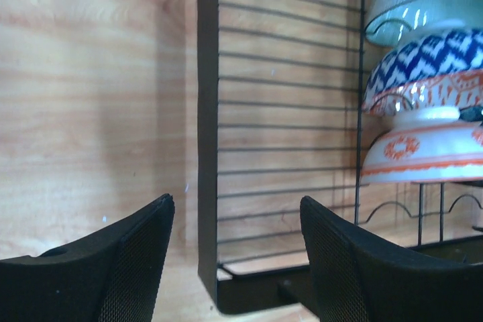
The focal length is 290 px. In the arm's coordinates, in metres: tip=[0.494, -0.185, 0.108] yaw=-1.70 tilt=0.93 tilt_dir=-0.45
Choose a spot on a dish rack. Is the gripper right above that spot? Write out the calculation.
Dish rack: at (264, 284)
Going straight down, the gripper lands at: (193, 185)
Gap right in the picture ~ 0.045 m
Gap up in the picture ~ -0.071 m
Picture right, in the arm's axes = (cos(yaw), sin(yaw)) = (cos(-1.70), sin(-1.70)) = (-0.129, -0.992)
Picture up, in the arm's axes = (-sin(yaw), cos(yaw)) = (0.992, -0.129)
Move = gap right * picture right + gap up * picture up = 0.045 * (-0.129, -0.992) + (-0.071) * (0.992, -0.129) = (-0.076, -0.035) m
Goal = tip + move = (0.494, -0.185) + (-0.076, -0.035) = (0.418, -0.220) m
Length of the move = sqrt((-0.076)**2 + (-0.035)**2) = 0.084 m
Lined up (within 0.02 m)? 0.084 >= 0.02, so no
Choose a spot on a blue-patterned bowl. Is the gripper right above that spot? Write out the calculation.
Blue-patterned bowl: at (454, 50)
Going straight down, the gripper lands at: (193, 185)
Gap right in the picture ~ 0.160 m
Gap up in the picture ~ 0.101 m
Picture right, in the arm's axes = (cos(yaw), sin(yaw)) = (cos(-1.70), sin(-1.70)) = (-0.129, -0.992)
Picture up, in the arm's axes = (-sin(yaw), cos(yaw)) = (0.992, -0.129)
Move = gap right * picture right + gap up * picture up = 0.160 * (-0.129, -0.992) + 0.101 * (0.992, -0.129) = (0.080, -0.172) m
Goal = tip + move = (0.494, -0.185) + (0.080, -0.172) = (0.574, -0.357) m
Length of the move = sqrt(0.080**2 + (-0.172)**2) = 0.190 m
Lined up (within 0.02 m)? 0.190 >= 0.02, so no
